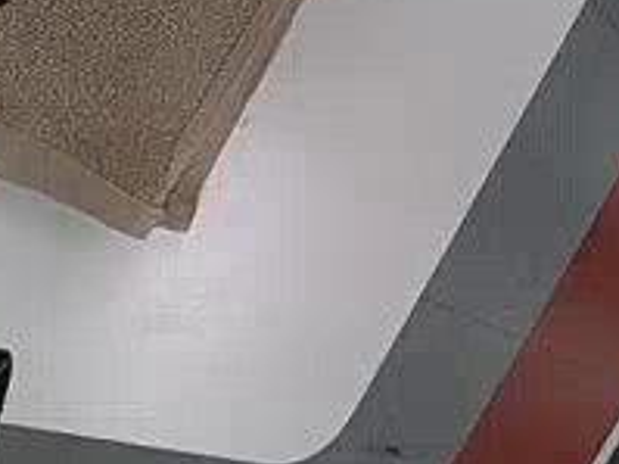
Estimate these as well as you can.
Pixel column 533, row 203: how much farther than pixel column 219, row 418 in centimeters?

Pixel column 533, row 203 is farther by 143.4 cm.

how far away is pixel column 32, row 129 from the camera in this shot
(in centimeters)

23.1 cm from the camera.

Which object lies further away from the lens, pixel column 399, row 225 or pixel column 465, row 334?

I think pixel column 465, row 334.

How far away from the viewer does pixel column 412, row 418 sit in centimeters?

Maybe 185.5 cm.

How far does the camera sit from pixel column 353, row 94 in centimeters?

It's about 31.4 cm away.

